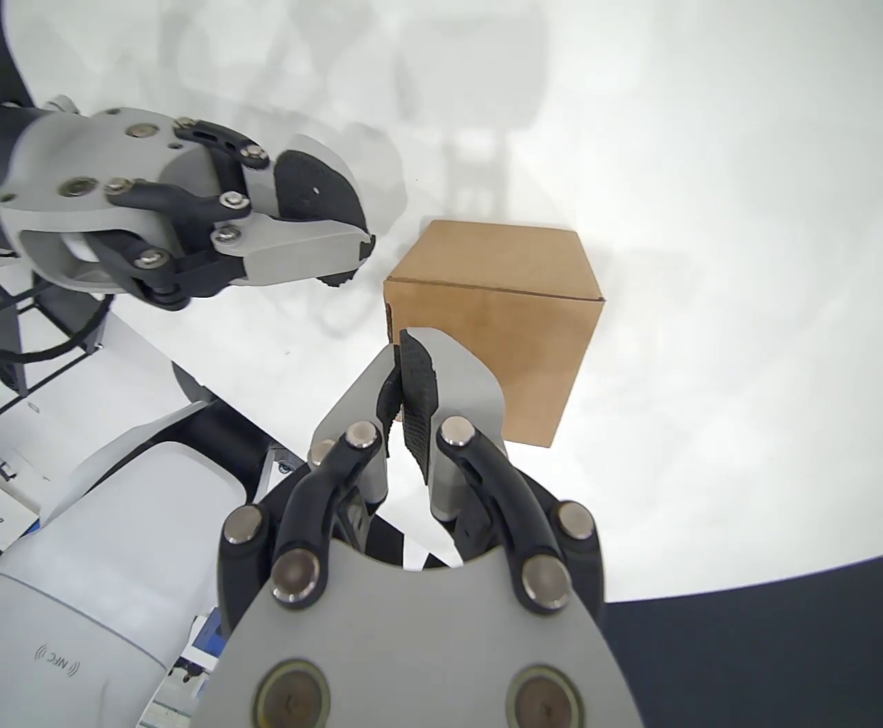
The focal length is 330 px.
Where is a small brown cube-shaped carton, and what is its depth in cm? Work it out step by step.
Pixel: (516, 294)
Edges: (387, 278), (584, 352)
Span in the image = sqrt((584 - 387)^2 + (352 - 278)^2) = 210 px
Physical span: about 8.1 cm
Depth = focal length * physical span / span in the image = 330 * 8.1 / 210 = 12.7 cm
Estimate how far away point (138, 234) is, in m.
0.105
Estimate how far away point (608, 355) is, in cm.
21.8
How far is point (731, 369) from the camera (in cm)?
19.7
